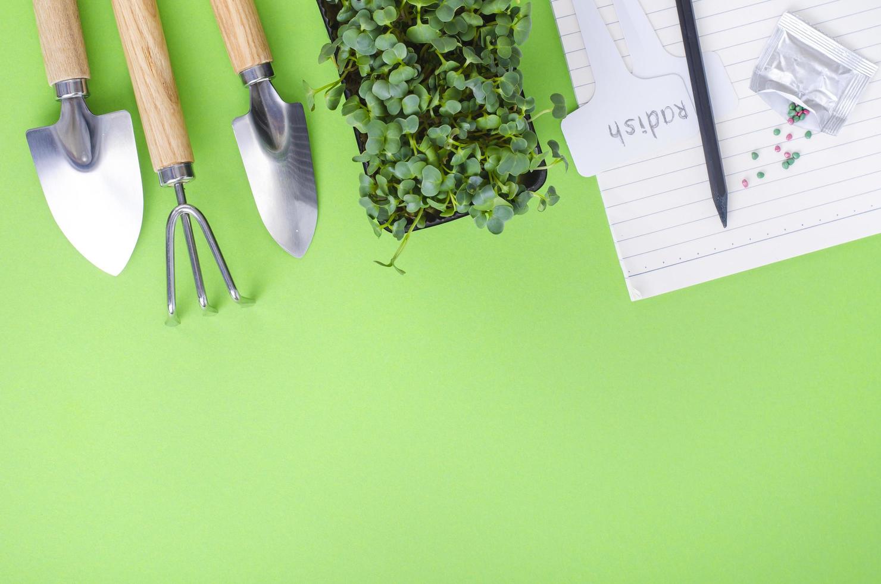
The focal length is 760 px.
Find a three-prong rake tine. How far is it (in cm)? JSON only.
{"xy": [194, 257], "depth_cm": 31.5}
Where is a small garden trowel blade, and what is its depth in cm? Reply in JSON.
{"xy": [278, 166], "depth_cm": 32.5}
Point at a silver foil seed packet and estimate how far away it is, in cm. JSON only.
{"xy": [811, 75], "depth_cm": 33.1}
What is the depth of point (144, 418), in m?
0.341
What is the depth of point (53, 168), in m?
0.321
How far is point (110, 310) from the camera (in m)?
0.336
